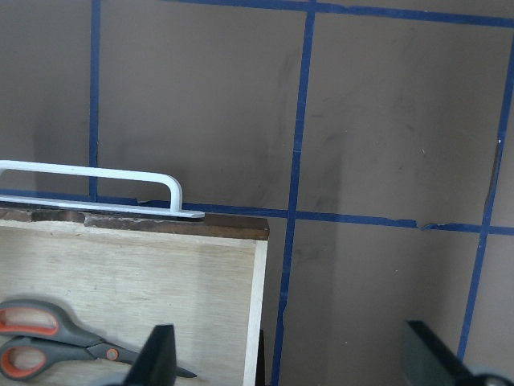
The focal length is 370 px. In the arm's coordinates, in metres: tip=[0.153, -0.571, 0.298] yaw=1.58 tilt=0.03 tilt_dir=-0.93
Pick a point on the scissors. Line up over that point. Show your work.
Scissors: pixel (49, 339)
Where the gripper would land: (274, 213)
Gap right in the image ≈ -0.215 m
Gap up in the image ≈ -0.095 m
Image right, in the arm's axes = (cos(yaw), sin(yaw)) = (cos(1.58), sin(1.58)) = (-0.009, 1.000)
Image up, in the arm's axes = (-sin(yaw), cos(yaw)) = (-1.000, -0.009)
Move = gap right · image right + gap up · image up = -0.215 · (-0.009, 1.000) + (-0.095) · (-1.000, -0.009) = (0.097, -0.214) m
Goal = tip + move = (0.153, -0.571) + (0.097, -0.214) = (0.250, -0.785) m
Length of the move = √(0.097² + (-0.214)²) = 0.235 m
Lined up before moving (within 0.02 m)? 0.235 ≥ 0.02, so no
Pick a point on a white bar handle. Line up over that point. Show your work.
White bar handle: pixel (175, 211)
Where the gripper would land: (274, 213)
Gap right in the image ≈ -0.084 m
Gap up in the image ≈ 0.029 m
Image right, in the arm's axes = (cos(yaw), sin(yaw)) = (cos(1.58), sin(1.58)) = (-0.009, 1.000)
Image up, in the arm's axes = (-sin(yaw), cos(yaw)) = (-1.000, -0.009)
Move = gap right · image right + gap up · image up = -0.084 · (-0.009, 1.000) + 0.029 · (-1.000, -0.009) = (-0.028, -0.084) m
Goal = tip + move = (0.153, -0.571) + (-0.028, -0.084) = (0.125, -0.655) m
Length of the move = √((-0.028)² + (-0.084)²) = 0.089 m
Lined up before moving (within 0.02 m)? 0.089 ≥ 0.02, so no
